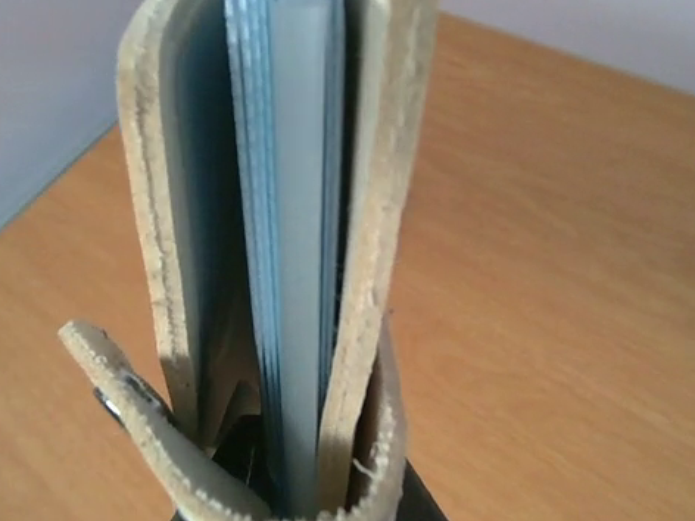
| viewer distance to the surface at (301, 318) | 6.9 cm. |
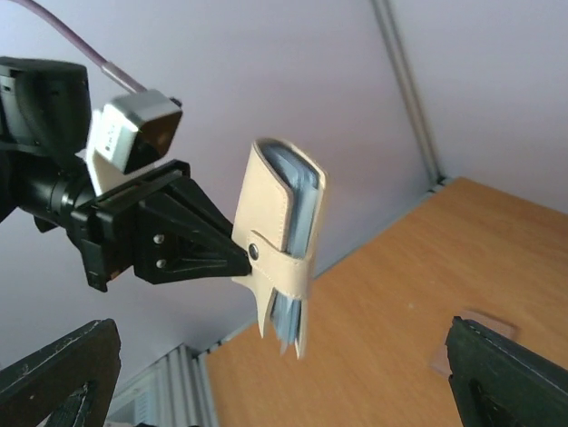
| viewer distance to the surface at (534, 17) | 46.1 cm. |
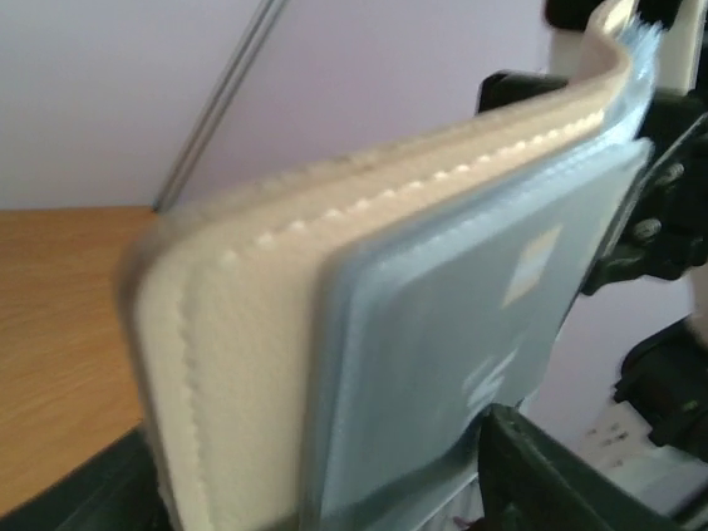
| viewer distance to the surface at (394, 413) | 7.0 cm. |
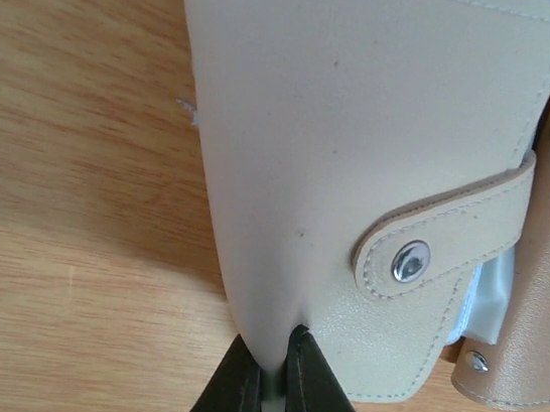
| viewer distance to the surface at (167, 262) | 9.3 cm. |
